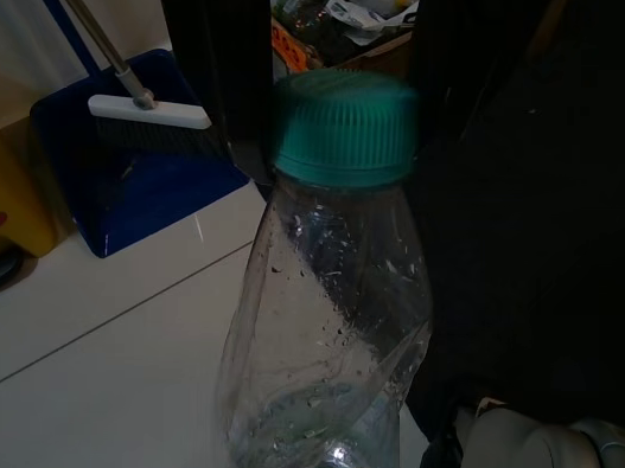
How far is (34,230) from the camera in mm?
674

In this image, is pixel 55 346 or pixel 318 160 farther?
pixel 55 346

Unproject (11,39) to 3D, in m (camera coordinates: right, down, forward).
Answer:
(-0.430, -0.277, 0.648)

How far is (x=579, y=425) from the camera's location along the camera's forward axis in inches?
14.80

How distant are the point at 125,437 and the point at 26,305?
0.256m

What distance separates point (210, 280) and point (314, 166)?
2.058 feet

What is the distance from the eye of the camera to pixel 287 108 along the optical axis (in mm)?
83

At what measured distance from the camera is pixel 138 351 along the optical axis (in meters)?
0.633

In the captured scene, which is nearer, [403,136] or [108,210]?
[403,136]

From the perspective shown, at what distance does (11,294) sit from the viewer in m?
0.678

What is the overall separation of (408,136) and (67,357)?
67.4cm

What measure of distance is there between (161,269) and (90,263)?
113mm

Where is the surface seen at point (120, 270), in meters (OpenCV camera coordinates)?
(-0.289, 0.055, 0.697)

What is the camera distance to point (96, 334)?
0.646 meters

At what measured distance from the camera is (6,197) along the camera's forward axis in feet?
1.982

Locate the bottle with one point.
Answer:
[332,338]

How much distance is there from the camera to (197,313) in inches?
25.99
